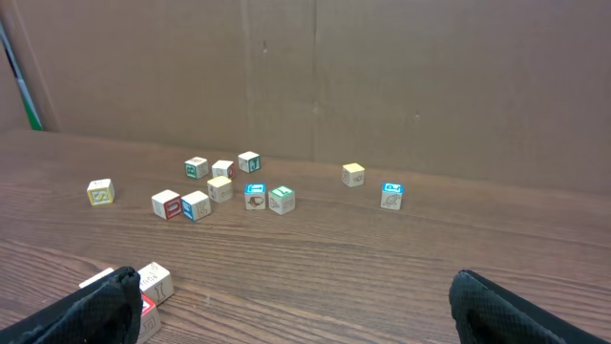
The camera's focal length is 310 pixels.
Please tell me whether point [89, 58] or point [548, 93] is farther from the camera. Tell me briefly.
Point [89, 58], by depth.

Point [207, 177]: less than 90 cm from camera? True or false?
True.

Compute the depth of point [427, 31] in camera coordinates. Tell me briefly.
Looks like 49.0 cm.

Point [175, 196] or point [45, 23], which one's closer? Answer in a sentence.
I'd say point [175, 196].

depth from camera for point [19, 141]
Tell me briefly.
Roughly 77.6 cm.

For the log: distance between point [19, 141] and point [45, 23]? Tell me briefly.
Straight line: 30.0 cm.

